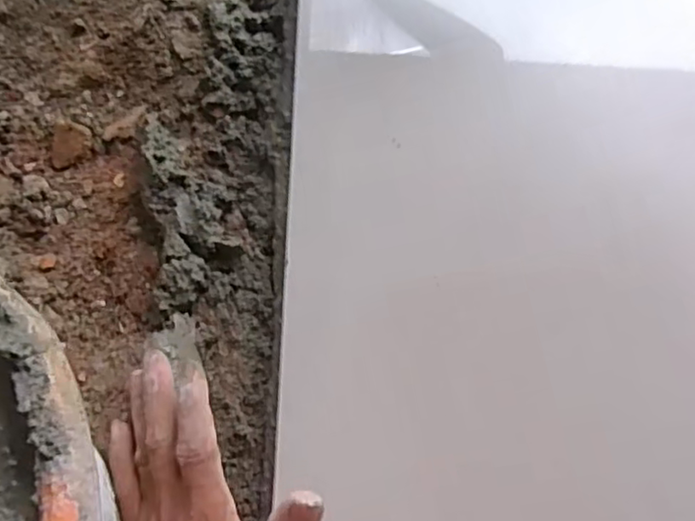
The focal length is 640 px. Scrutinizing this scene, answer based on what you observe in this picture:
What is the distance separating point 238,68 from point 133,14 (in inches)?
3.39

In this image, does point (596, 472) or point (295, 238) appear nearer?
point (295, 238)

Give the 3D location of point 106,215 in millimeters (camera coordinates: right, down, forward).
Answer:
(-167, -31, 436)

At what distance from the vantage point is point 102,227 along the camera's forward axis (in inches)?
17.11

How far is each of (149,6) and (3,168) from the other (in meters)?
0.151

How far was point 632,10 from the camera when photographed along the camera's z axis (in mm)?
450

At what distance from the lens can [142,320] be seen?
0.414 meters

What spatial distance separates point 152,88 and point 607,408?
0.379 metres

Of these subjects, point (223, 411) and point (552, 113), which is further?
point (552, 113)

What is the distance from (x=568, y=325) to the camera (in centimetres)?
43.9

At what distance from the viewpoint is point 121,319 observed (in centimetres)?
41.6

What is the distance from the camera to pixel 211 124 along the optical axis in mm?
440

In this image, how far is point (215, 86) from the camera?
0.438 metres

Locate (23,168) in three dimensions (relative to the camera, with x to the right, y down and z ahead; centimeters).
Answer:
(-22.4, -6.3, 43.1)

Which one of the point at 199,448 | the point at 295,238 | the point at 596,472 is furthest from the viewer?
the point at 596,472

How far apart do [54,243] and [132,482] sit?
0.567ft

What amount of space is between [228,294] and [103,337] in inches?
3.48

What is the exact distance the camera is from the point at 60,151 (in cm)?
43.5

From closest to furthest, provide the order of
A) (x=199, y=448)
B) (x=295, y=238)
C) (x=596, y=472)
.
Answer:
(x=199, y=448) < (x=295, y=238) < (x=596, y=472)

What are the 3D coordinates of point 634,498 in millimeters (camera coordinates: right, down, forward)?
(187, 155, 440)

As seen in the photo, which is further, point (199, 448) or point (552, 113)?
point (552, 113)

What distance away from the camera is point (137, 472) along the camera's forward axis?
357 mm

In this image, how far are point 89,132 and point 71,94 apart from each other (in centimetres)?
3.3
